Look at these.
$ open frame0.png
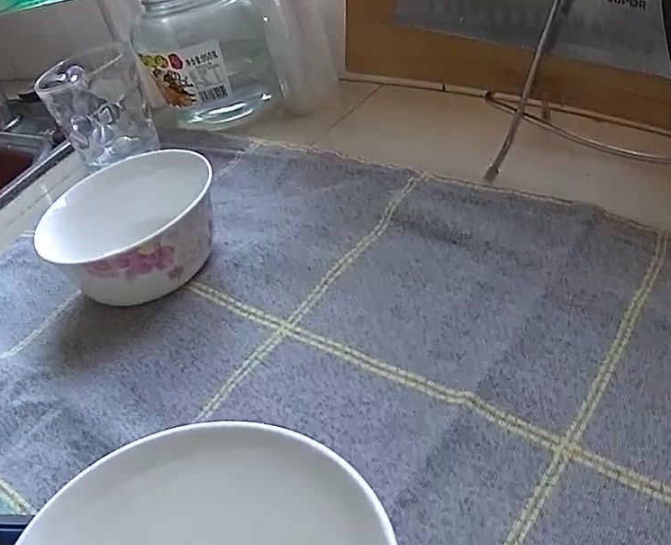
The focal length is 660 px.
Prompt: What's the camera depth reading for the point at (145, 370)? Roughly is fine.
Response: 32cm

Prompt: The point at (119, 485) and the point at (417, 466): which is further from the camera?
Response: the point at (417, 466)

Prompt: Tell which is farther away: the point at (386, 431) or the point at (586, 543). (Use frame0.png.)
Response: the point at (386, 431)

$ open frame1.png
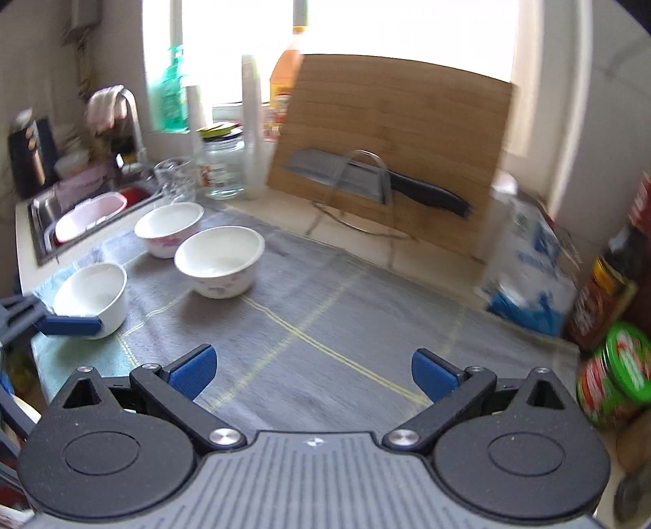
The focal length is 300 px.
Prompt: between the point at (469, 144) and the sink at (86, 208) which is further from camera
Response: the sink at (86, 208)

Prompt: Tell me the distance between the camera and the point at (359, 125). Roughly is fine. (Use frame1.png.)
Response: 39cm

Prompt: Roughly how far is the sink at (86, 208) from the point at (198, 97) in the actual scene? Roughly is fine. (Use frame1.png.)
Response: 43cm

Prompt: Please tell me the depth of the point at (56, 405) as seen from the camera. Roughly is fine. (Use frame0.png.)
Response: 32cm

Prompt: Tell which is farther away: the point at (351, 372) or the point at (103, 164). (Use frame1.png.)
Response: the point at (103, 164)

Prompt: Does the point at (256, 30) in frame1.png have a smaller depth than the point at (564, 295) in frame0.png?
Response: nope

